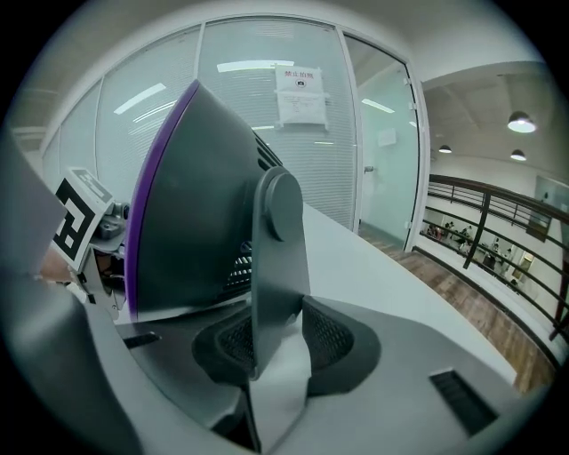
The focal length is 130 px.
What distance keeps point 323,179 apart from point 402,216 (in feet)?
4.033

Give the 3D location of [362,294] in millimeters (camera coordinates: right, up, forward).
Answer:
(105, -87, 160)

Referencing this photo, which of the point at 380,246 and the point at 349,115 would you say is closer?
the point at 349,115

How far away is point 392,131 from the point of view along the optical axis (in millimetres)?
999

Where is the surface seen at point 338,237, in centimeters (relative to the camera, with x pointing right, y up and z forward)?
(13.2, -1.6, 32.7)

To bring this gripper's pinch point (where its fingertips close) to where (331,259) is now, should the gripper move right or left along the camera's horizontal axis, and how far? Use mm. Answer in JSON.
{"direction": "right", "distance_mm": 93}

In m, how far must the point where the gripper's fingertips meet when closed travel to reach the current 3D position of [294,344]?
0.064

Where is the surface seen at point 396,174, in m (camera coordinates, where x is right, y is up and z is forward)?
(1.244, 0.637, 1.186)

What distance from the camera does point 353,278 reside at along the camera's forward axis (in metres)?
0.191

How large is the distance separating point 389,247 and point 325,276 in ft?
6.409

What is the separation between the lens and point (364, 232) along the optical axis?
6.455 feet

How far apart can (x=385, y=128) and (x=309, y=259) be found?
1764 millimetres

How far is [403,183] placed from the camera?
1.159 meters

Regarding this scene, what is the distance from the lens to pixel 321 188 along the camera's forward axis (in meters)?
0.926

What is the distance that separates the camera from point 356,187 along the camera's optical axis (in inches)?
37.35

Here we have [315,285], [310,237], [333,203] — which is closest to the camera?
[315,285]

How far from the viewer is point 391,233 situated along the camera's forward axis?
1534 mm

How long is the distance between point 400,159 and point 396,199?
0.465 metres

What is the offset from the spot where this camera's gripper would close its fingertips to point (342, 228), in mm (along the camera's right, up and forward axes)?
(173, 60, 268)

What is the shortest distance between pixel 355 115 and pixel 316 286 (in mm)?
1198

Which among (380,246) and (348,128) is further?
(380,246)

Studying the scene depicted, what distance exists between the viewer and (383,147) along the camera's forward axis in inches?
46.45

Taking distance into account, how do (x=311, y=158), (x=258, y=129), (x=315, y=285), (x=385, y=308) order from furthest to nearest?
(x=311, y=158)
(x=258, y=129)
(x=315, y=285)
(x=385, y=308)

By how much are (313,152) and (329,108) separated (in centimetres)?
35.8

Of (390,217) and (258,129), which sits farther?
(390,217)

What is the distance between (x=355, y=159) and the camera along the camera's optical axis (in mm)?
878

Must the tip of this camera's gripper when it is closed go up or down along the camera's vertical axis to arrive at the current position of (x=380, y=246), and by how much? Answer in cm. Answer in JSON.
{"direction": "down", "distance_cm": 15.8}
